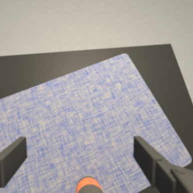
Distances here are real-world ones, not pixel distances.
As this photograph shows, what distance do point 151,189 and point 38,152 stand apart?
9.74 inches

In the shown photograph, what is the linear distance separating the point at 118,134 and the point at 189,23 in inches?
66.25

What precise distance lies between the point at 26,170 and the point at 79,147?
0.12 metres

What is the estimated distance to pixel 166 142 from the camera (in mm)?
339

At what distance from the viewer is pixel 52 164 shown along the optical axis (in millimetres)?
294

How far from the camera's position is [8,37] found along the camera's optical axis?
1.23m

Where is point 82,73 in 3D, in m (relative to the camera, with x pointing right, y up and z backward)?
(-0.039, 0.061, -0.371)

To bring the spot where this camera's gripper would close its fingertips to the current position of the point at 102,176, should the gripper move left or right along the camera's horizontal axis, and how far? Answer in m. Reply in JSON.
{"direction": "right", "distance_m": 0.025}

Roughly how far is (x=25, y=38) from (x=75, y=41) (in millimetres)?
455

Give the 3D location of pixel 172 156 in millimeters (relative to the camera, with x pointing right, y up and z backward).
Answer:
(167, -131, -331)

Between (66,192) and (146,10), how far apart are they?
68.45 inches

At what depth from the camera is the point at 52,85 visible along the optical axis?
35.0 cm

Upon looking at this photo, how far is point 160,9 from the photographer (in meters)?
1.54

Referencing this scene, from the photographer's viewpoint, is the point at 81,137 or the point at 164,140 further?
the point at 164,140

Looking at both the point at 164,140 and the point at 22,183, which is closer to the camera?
the point at 22,183

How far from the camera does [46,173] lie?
0.942 feet

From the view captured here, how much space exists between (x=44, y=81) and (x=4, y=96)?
103mm

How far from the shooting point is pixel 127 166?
312mm

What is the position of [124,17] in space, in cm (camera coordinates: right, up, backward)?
(27.3, 78.6, -145.2)

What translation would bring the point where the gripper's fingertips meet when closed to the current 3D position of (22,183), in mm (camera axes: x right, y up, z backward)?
(-135, -134, -156)

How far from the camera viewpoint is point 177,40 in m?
1.43

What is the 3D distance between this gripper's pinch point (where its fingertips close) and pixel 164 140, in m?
0.28

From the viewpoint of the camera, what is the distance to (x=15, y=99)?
0.33m
